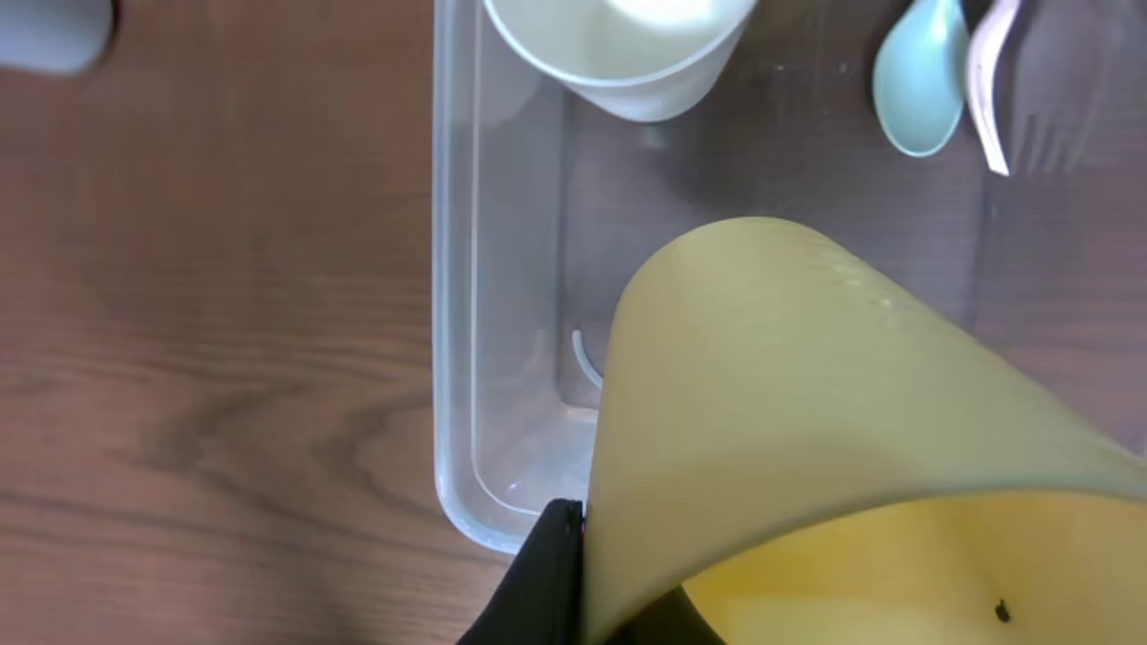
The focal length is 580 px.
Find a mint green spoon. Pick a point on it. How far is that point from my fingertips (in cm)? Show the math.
Where the fingertips would meet: pixel (572, 529), depth ≈ 9.5 cm
Mint green spoon: pixel (918, 77), depth ≈ 20.8 cm
Forward = object depth − fingertip depth = 20.8 − 9.5 = 11.3 cm
Right of the fingertips ≈ 12.4 cm
Down from the fingertips ≈ -12.3 cm
Straight-line distance = √(forward² + right² + down²) = √(11.3² + 12.4² + (-12.3)²) = 20.8 cm
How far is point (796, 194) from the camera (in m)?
0.23
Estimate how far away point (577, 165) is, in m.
0.24
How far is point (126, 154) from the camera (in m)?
0.28
